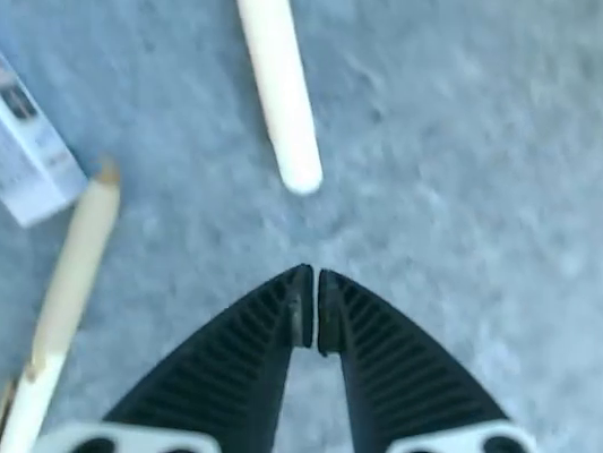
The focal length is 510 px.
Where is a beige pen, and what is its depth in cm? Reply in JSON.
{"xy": [72, 273], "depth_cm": 15.0}
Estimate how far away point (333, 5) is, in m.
0.132
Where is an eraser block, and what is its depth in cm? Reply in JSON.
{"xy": [16, 153], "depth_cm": 13.0}
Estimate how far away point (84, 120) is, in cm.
14.3
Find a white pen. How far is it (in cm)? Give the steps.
Position in the image: (272, 56)
Opposite edges: (250, 54), (297, 44)
Size in the image = sqrt((297 - 250)**2 + (54 - 44)**2) = 48 px
Actual size ~ 1.2 cm
Distance from the camera = focal length * actual size / size in the image = 510 * 1.2 / 48 = 12.8 cm
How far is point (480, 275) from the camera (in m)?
0.159
